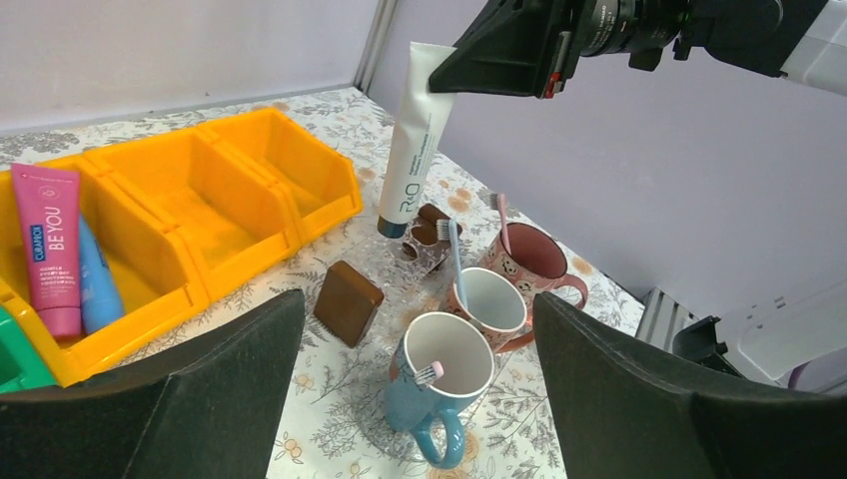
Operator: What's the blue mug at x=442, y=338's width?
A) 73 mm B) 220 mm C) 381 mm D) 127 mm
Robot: A
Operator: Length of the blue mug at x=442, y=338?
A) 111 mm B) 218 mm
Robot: A
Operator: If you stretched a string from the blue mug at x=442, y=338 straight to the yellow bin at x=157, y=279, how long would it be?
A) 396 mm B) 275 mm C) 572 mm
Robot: B
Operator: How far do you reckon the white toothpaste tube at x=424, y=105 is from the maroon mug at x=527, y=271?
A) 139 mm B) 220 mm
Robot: B
